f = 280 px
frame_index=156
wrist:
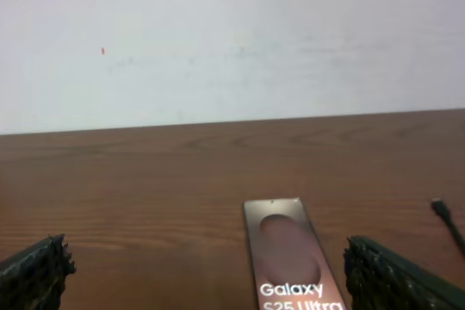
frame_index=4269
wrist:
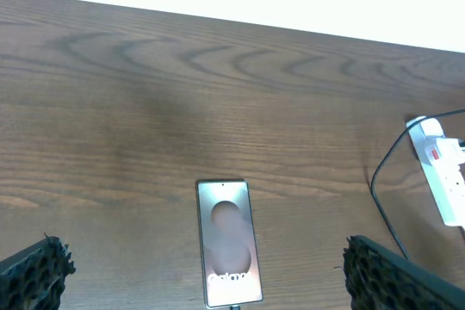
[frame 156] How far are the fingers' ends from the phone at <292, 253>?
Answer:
Close to 232 mm.
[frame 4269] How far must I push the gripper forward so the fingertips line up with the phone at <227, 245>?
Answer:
213 mm in the pointing direction.
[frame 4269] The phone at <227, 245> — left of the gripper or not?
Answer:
no
